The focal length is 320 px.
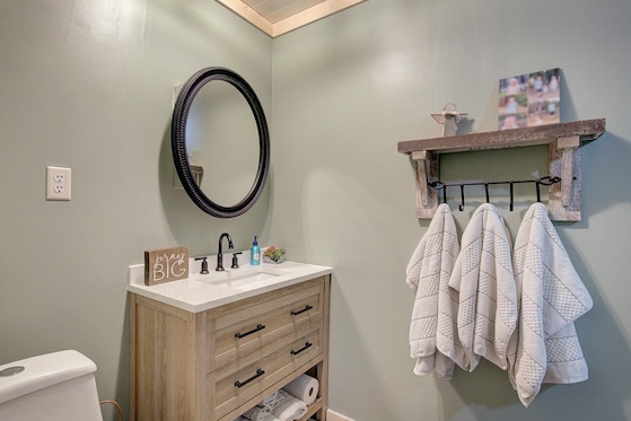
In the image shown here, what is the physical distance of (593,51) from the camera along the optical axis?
1.32 m

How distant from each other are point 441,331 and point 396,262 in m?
0.41

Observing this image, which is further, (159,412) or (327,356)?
(327,356)

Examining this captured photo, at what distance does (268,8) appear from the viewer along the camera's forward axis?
79.5 inches

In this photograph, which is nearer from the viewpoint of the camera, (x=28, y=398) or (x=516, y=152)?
(x=28, y=398)

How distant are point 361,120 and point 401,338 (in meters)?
1.19

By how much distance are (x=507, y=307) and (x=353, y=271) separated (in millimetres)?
772

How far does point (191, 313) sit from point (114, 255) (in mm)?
491

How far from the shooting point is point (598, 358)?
131cm

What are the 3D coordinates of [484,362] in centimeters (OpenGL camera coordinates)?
(76, -68, -151)

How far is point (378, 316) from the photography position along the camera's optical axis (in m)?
1.77

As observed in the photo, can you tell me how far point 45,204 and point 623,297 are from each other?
219 centimetres

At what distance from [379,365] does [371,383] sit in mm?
119

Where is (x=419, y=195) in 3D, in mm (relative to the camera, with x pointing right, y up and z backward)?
(498, 72, -1600)

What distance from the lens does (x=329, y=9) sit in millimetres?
1951

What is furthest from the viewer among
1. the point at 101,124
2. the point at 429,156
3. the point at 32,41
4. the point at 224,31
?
the point at 224,31

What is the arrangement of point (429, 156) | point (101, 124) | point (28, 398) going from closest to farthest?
point (28, 398) → point (101, 124) → point (429, 156)

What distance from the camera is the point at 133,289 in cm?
139

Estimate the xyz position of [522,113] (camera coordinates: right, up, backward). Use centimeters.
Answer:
(84, 40, -137)

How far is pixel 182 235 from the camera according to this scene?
165 centimetres

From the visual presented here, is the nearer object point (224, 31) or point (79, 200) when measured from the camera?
point (79, 200)

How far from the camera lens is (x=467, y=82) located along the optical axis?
155cm

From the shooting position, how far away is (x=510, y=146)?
1407mm
